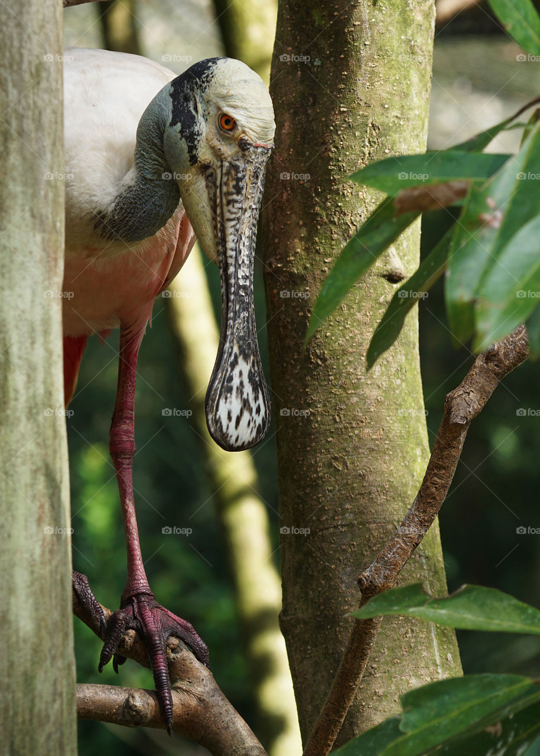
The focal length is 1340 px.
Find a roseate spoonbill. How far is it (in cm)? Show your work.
Location: (142, 245)
Edge pixels: (163, 70), (169, 732)
Apparent span = sqrt((169 - 163)^2 + (732 - 70)^2) = 662 px
Real span: about 36.0 cm
Depth = focal length * real span / apparent span = 1340 * 36.0 / 662 = 72.9 cm
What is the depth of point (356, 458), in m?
0.67
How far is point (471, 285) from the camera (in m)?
0.41
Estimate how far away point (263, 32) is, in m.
0.88
